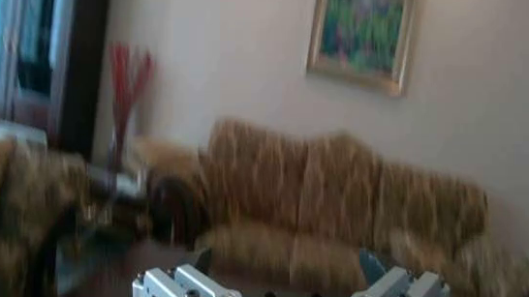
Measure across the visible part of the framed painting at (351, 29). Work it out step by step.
Physical span ≈ 77.2 cm
Edges: (313, 24), (411, 39)
Apparent span = √((411 - 313)² + (39 - 24)²) = 99 px
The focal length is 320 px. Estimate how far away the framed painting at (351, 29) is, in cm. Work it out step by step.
Distance from the camera = focal length × physical span / apparent span = 320 × 77.2 / 99 = 249.5 cm
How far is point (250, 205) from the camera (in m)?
2.253
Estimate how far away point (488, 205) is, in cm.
237.4
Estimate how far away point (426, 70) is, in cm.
244.6
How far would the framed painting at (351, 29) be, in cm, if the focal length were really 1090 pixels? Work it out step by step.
Distance from the camera = focal length × physical span / apparent span = 1090 × 77.2 / 99 = 850.0 cm
